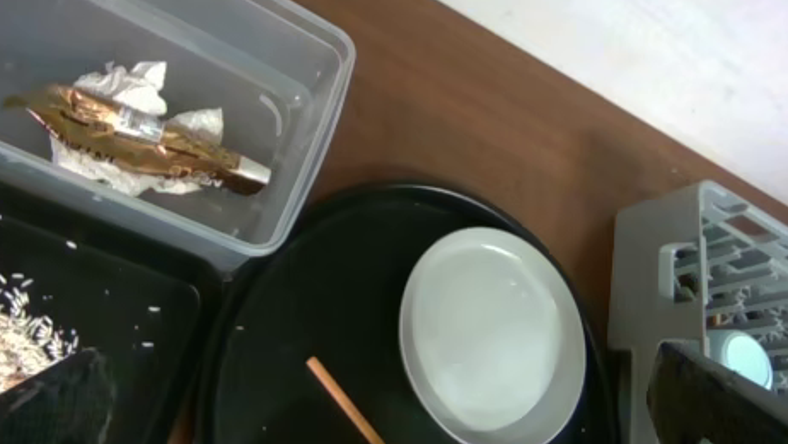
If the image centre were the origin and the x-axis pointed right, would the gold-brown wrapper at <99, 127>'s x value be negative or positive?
Negative.

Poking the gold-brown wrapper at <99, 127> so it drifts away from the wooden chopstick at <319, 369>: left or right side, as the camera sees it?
Right.

